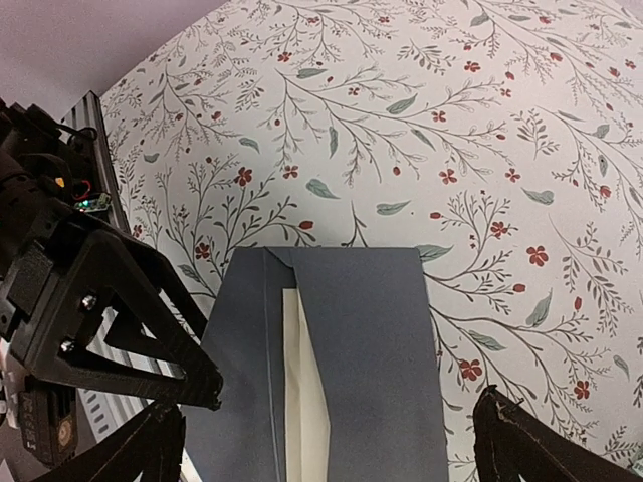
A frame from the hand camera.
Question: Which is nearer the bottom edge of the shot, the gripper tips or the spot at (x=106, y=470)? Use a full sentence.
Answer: The spot at (x=106, y=470) is nearer the bottom of the shot than the gripper tips.

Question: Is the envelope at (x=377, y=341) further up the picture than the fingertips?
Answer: Yes.

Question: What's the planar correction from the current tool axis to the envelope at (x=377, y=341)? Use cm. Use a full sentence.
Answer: The alignment correction needed for the envelope at (x=377, y=341) in gripper coordinates is 3.6 centimetres to the right and 7.0 centimetres down.

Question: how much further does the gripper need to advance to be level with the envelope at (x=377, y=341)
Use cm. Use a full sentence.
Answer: In the pointing direction, the distance still to close between the jaws and the envelope at (x=377, y=341) is 10.9 centimetres.

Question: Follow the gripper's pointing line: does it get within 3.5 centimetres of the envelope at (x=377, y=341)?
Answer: No.

